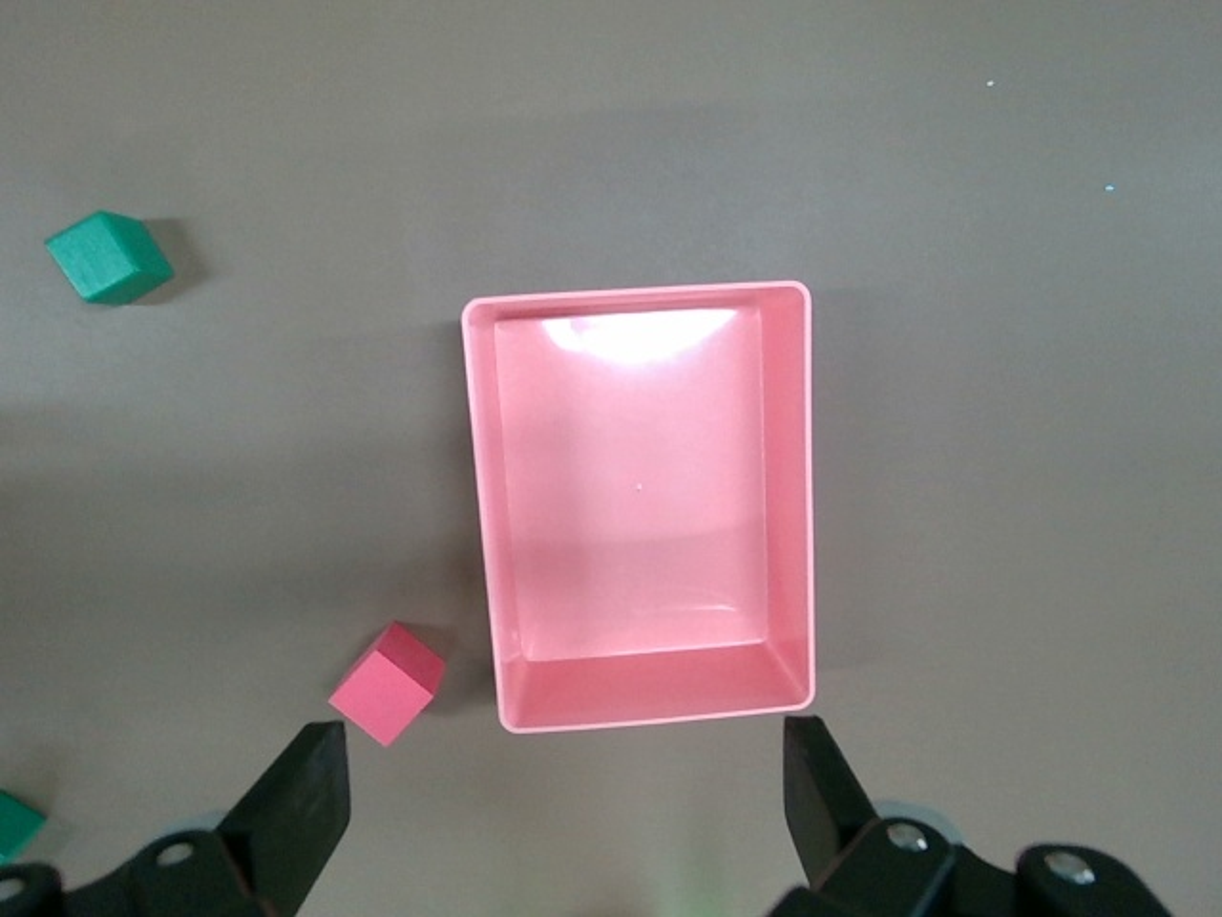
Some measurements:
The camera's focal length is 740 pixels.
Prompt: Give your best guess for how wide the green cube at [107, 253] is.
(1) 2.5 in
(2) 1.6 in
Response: 1

